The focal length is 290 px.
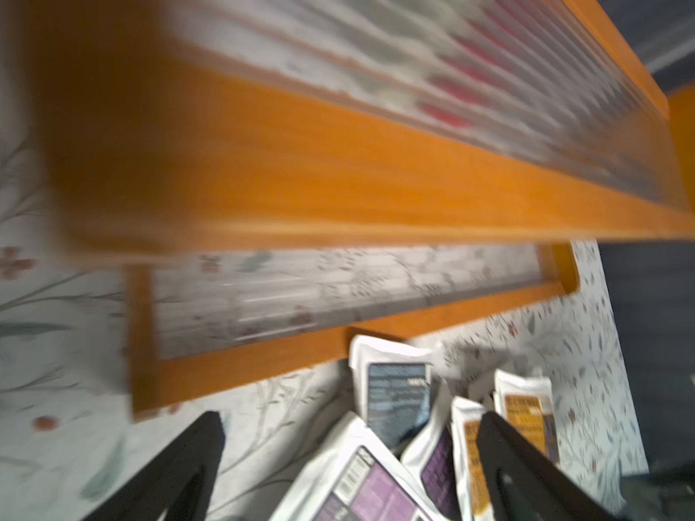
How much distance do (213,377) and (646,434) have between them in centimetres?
79.6

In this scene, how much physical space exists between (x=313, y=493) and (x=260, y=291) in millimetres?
113

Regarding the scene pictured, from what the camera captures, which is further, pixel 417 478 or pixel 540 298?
pixel 540 298

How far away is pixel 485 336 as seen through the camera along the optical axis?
321 millimetres

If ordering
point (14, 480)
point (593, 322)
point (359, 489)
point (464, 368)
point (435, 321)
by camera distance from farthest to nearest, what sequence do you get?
point (593, 322) > point (464, 368) > point (435, 321) > point (359, 489) > point (14, 480)

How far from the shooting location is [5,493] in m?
0.120

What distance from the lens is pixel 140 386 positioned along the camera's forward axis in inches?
4.86

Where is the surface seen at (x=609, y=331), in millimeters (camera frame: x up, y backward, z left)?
(-121, -529, -476)

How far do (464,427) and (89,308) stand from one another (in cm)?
24.8

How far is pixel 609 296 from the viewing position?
612 mm

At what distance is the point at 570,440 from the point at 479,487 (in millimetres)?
270

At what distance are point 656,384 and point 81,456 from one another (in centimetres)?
82.4

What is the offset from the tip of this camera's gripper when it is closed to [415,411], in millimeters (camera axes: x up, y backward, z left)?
(-53, -117, -49)

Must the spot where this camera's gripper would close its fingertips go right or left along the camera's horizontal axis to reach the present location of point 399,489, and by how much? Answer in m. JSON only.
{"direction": "right", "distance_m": 0.032}

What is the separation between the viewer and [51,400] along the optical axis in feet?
0.433

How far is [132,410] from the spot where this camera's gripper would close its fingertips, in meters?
0.093

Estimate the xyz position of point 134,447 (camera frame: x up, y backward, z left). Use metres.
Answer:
(-0.087, -0.145, 0.106)

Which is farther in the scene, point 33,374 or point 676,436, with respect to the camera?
point 676,436

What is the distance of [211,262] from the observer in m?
0.179

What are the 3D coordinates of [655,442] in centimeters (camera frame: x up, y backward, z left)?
(-31.8, -54.3, -57.4)

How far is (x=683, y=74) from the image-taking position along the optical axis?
0.544m

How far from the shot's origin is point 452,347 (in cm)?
28.7

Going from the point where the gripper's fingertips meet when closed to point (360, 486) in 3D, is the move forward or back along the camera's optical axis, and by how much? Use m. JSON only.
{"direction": "forward", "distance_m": 0.077}

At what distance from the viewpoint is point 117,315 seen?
0.150m

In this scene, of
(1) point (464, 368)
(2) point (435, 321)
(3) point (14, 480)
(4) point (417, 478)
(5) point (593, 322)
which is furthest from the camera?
(5) point (593, 322)

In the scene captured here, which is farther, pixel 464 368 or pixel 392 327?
pixel 464 368

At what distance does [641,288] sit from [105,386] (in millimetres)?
819
